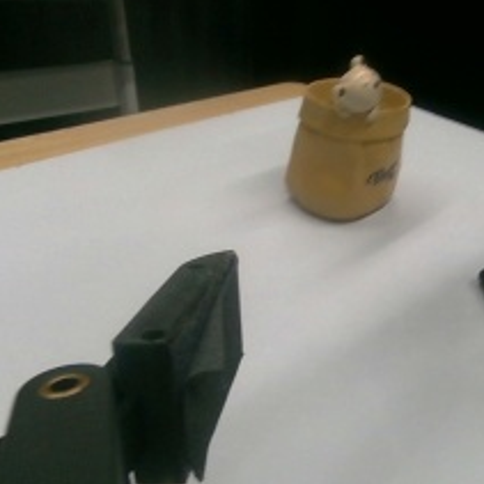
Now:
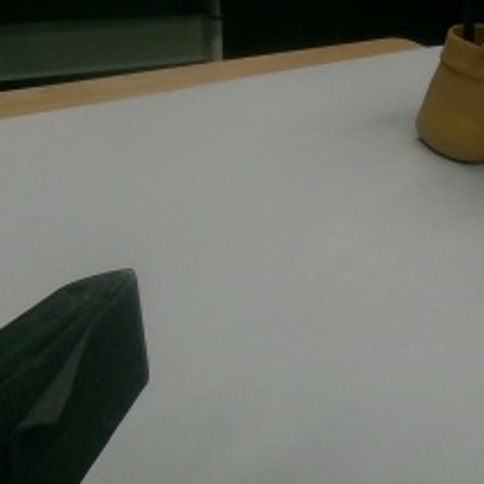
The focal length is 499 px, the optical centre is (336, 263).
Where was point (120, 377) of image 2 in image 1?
on the gripper
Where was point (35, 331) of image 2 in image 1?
on the gripper
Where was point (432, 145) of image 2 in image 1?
[304, 205]
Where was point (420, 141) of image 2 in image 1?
[293, 201]
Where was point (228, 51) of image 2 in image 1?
[142, 96]
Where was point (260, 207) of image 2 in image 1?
[101, 299]
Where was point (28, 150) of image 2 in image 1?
out of view
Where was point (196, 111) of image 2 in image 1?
[48, 187]
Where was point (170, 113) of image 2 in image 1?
[18, 192]
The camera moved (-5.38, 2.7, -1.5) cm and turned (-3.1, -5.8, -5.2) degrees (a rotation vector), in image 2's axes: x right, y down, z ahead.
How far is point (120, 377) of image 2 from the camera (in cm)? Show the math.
In image 1: it moves with the camera, so can't triangulate
Depth: about 7.9 cm
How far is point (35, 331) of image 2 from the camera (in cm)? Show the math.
In image 1: it moves with the camera, so can't triangulate
Depth: about 6.6 cm
